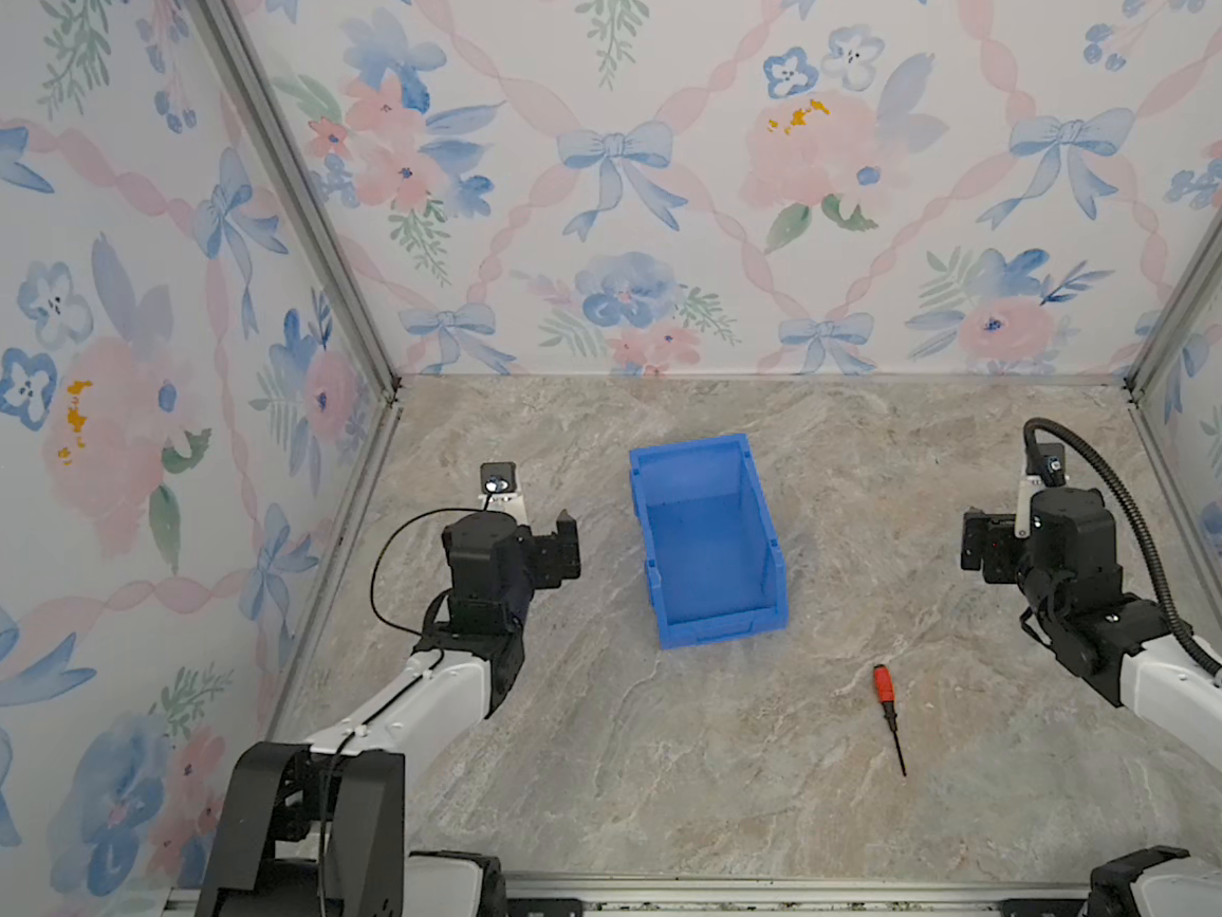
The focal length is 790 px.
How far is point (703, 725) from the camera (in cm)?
88.9
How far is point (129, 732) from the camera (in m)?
0.710
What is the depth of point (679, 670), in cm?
93.0
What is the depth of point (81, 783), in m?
0.657
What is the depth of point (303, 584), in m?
1.039
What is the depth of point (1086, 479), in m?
1.109
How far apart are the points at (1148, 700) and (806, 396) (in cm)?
71.0
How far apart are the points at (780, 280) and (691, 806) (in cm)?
69.8
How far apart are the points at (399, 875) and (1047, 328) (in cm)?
109.0
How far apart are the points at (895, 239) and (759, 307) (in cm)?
21.3
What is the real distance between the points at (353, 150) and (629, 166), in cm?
33.6
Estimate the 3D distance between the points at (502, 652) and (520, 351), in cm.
65.4
